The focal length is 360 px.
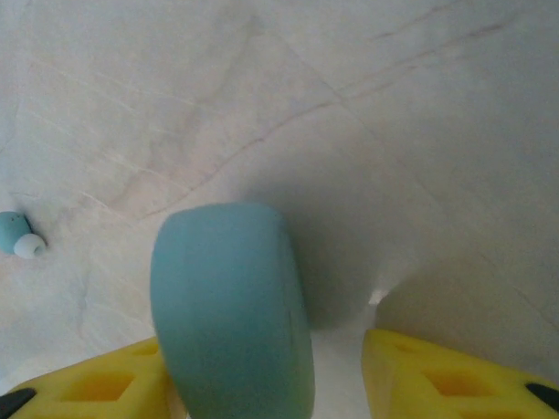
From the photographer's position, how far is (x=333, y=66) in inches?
2.90

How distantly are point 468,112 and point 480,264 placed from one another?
3.1 centimetres

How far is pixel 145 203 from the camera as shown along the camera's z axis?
0.400 ft

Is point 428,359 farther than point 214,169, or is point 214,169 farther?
point 214,169

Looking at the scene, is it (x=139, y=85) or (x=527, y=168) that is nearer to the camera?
(x=527, y=168)

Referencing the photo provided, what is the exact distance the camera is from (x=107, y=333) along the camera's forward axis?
0.593 feet

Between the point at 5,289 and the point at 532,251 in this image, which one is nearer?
the point at 532,251

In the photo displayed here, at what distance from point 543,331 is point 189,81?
99 mm

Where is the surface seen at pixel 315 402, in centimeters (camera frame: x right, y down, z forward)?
(1.2, 6.5, 12.0)

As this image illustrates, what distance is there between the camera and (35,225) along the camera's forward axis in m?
0.172

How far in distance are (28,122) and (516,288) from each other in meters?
0.169

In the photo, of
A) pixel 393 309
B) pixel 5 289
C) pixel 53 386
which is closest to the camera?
pixel 53 386

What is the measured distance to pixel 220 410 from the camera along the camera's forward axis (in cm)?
7.0

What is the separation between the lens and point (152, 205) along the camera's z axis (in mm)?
121

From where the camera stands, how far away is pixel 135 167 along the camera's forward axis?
0.384 ft

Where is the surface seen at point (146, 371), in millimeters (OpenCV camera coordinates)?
(-26, 32, 68)

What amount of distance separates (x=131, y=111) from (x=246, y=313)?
0.075 m

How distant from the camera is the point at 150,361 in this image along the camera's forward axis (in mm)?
72

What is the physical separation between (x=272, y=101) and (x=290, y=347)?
0.054 meters

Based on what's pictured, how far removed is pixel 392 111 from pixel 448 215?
24 mm

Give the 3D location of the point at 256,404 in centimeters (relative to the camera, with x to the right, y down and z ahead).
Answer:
(-0.5, 3.9, 7.1)

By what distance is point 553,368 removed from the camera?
0.250 ft

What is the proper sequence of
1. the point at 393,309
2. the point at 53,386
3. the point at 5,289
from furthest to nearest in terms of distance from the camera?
the point at 5,289 > the point at 393,309 > the point at 53,386
